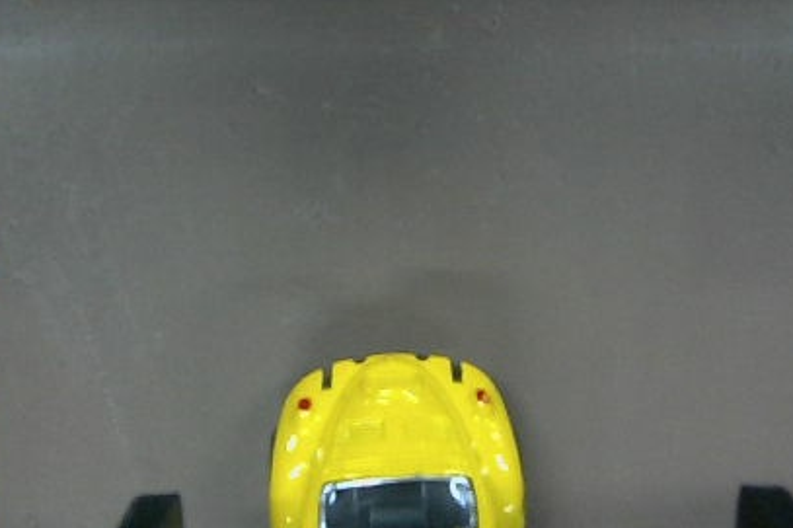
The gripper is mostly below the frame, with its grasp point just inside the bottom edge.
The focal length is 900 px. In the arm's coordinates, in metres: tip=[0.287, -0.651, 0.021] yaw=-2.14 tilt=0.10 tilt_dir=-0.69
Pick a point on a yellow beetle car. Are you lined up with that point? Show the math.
Yellow beetle car: at (398, 515)
Going straight down, the gripper lands at: (456, 517)
Error right in the image ≈ -0.011 m
Error up in the image ≈ 0.004 m
Image right, in the arm's axes = (cos(yaw), sin(yaw)) = (cos(-2.14), sin(-2.14)) = (-0.539, -0.842)
Image up, in the arm's axes = (-sin(yaw), cos(yaw)) = (0.842, -0.539)
Move = error right · image right + error up · image up = -0.011 · (-0.539, -0.842) + 0.004 · (0.842, -0.539) = (0.009, 0.007) m
Goal = tip + move = (0.287, -0.651) + (0.009, 0.007) = (0.296, -0.644) m
Length of the move = √(0.009² + 0.007²) = 0.011 m
Lined up (within 0.02 m)? 0.011 < 0.02, so yes
